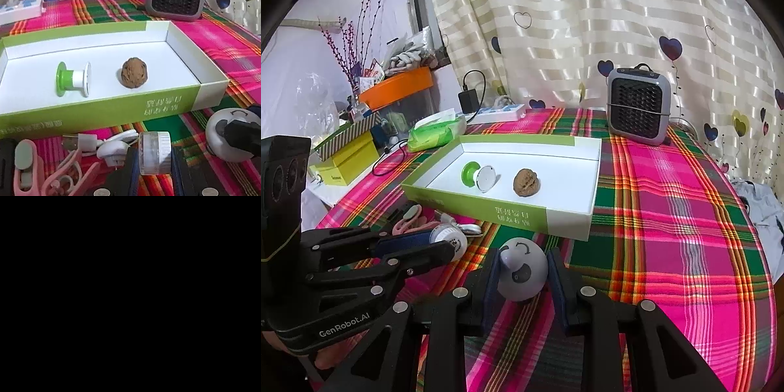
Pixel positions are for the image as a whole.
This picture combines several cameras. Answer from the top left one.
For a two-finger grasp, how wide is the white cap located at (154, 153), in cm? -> 1.8 cm
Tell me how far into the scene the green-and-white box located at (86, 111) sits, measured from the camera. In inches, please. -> 6.2 in
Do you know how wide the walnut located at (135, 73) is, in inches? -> 1.2 in
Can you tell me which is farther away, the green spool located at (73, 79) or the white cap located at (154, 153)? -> the green spool
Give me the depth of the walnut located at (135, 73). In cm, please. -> 21.1 cm
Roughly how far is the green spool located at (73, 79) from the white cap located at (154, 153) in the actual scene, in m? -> 0.117 m
